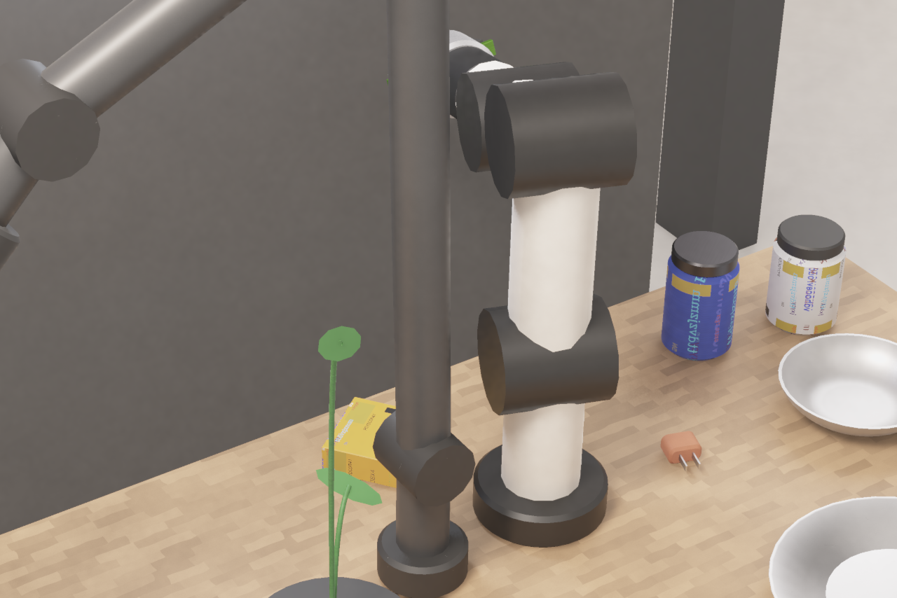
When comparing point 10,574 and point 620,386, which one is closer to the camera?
point 10,574

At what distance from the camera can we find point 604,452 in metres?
1.94

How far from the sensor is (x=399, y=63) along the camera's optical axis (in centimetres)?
150.0

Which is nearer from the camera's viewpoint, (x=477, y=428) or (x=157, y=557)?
(x=157, y=557)

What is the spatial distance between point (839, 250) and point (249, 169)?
0.60 meters

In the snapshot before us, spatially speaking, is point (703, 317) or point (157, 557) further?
point (703, 317)

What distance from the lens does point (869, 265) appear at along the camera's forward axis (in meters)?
3.61

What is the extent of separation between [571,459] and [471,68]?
0.39m

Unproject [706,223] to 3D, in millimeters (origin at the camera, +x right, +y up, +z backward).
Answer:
(439, 128, -3582)

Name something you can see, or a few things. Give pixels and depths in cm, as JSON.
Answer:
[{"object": "bowl", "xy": [844, 382], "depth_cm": 202.7}]

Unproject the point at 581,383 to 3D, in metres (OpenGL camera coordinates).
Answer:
(0.110, -0.070, -1.746)

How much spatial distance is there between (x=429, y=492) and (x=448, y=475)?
2.1 centimetres

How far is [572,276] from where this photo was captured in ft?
5.56

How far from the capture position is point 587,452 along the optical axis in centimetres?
188.4

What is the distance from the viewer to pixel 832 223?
2.08 metres

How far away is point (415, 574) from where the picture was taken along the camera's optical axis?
1.75 metres

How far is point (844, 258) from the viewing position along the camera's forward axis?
2.06m

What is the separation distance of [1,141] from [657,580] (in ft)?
2.38
